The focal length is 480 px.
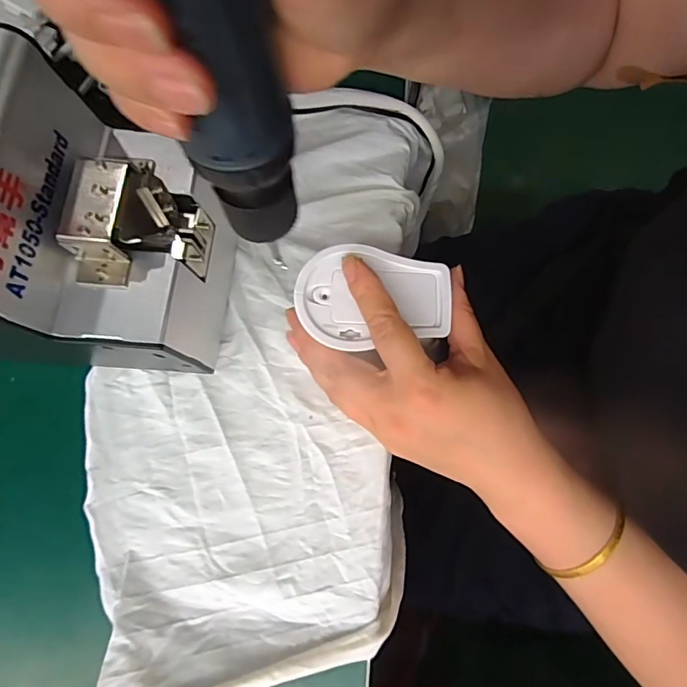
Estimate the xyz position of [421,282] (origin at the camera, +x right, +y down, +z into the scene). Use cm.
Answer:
(4.7, -3.7, 28.3)

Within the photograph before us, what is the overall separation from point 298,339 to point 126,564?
16.7 cm

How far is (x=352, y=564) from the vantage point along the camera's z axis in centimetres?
29.3

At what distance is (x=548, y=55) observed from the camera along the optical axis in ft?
0.758

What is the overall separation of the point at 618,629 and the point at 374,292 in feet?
0.812

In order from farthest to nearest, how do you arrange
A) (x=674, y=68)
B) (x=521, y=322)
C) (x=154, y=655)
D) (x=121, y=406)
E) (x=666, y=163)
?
(x=666, y=163) > (x=521, y=322) > (x=121, y=406) > (x=154, y=655) > (x=674, y=68)

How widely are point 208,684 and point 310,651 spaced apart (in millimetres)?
55

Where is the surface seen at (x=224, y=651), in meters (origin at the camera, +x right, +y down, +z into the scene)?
(-0.065, 0.173, 0.286)

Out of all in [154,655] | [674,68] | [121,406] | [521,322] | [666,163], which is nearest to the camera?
[674,68]

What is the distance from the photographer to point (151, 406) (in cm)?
32.8

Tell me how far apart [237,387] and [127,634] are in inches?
5.75

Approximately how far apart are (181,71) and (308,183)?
9.32 inches

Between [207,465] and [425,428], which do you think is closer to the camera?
[425,428]

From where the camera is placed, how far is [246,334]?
0.331 meters

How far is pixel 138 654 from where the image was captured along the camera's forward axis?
282 mm

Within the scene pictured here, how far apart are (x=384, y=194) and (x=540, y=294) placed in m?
0.166

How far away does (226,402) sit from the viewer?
12.80 inches

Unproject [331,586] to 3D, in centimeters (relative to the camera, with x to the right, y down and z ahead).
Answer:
(-0.6, 14.2, 29.2)

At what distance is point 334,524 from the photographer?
30.1 centimetres

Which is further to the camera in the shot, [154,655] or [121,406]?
[121,406]

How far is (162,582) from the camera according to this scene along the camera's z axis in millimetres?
304

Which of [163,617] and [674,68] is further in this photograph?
[163,617]

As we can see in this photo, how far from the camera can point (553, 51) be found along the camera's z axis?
23.1 cm
